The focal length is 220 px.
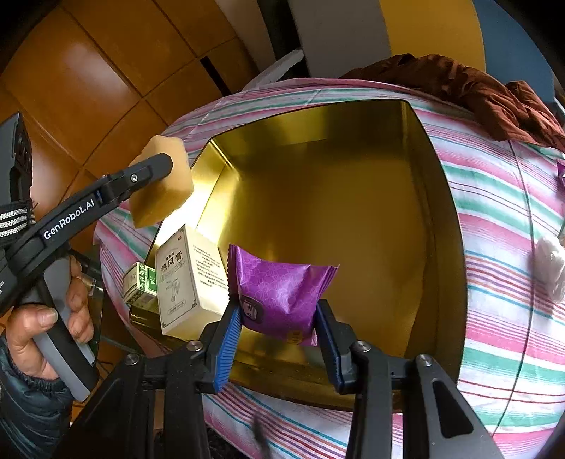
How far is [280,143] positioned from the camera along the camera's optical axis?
28.3 centimetres

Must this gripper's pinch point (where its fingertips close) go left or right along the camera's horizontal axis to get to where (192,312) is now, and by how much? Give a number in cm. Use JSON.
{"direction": "left", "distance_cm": 6.3}

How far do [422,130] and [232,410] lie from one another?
0.991 feet

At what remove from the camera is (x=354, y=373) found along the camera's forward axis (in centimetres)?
6.5

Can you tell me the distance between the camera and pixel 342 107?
21.0 centimetres

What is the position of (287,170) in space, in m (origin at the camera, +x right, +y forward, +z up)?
(0.013, 0.259, 0.095)

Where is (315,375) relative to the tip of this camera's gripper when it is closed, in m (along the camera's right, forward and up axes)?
(0.028, 0.014, -0.062)

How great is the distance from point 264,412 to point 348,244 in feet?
0.529

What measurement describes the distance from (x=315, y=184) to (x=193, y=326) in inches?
7.41

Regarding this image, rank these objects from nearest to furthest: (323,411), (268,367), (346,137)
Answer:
(323,411)
(268,367)
(346,137)

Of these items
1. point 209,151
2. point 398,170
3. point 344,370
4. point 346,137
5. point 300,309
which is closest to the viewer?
point 344,370

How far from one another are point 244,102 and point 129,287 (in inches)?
19.41

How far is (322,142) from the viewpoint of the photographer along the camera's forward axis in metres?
0.259

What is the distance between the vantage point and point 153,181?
137 millimetres

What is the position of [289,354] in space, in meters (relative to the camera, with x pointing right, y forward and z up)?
(0.010, 0.162, -0.088)

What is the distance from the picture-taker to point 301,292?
0.330ft

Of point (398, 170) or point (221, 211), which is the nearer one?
point (398, 170)

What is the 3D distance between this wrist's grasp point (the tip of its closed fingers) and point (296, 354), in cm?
6.0

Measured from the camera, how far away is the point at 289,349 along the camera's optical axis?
0.164 meters

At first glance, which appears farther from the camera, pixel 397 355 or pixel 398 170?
pixel 398 170

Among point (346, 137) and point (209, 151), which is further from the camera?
point (209, 151)

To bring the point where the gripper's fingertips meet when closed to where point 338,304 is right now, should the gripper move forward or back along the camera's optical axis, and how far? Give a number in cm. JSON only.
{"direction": "forward", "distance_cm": 3.7}

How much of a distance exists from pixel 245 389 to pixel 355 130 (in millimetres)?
305

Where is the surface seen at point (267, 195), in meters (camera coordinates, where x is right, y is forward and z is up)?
(-0.011, 0.252, 0.060)

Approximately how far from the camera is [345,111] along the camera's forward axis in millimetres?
213

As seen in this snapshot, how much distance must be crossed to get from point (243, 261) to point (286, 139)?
0.228 m

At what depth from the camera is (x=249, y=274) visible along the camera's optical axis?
108mm
